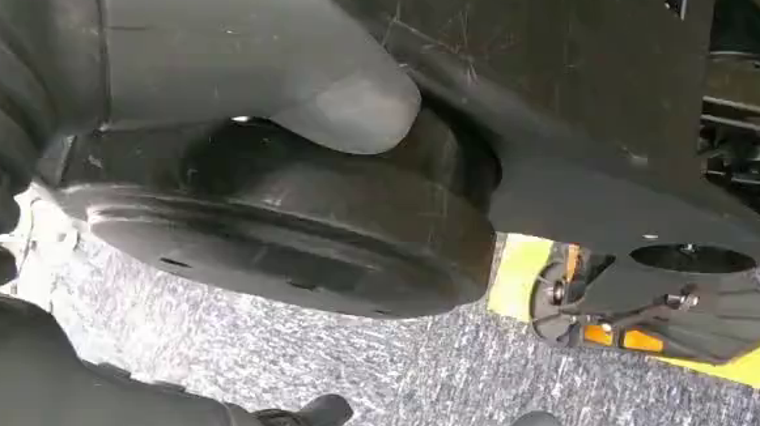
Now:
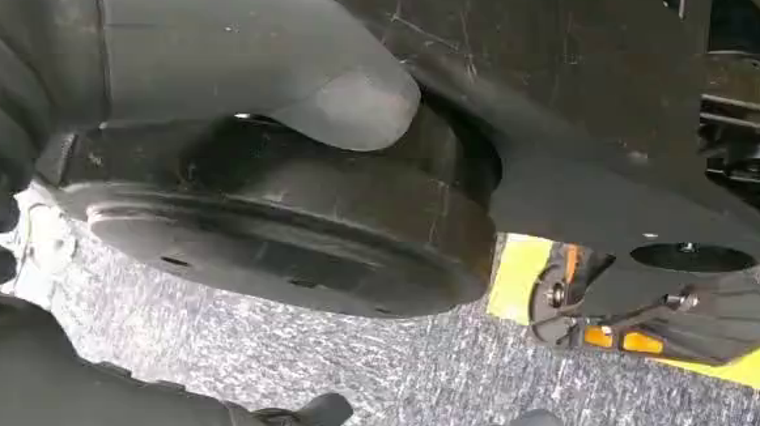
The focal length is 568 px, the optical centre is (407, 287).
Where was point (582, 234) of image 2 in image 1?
[581, 235]
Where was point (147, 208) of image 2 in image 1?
[146, 210]
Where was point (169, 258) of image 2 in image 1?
[168, 259]
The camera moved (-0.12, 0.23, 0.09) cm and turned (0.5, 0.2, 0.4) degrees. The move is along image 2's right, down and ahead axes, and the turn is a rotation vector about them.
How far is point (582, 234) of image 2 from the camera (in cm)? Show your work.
In image 1: (581, 235)
Lens distortion: small
Corrected for the turn = (581, 235) rotated by (-0.5, -0.2, -0.4) degrees = (578, 239)
Parallax in y = 239 - 234 = 5 px, too small to triangulate
Depth by eye ~ 31.7 cm
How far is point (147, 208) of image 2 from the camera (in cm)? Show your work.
In image 1: (146, 210)
Lens distortion: small
Corrected for the turn = (146, 210) rotated by (-0.5, -0.2, -0.4) degrees = (143, 217)
Parallax in y = 217 - 208 = 9 px, too small to triangulate
Depth by eye ~ 14.7 cm
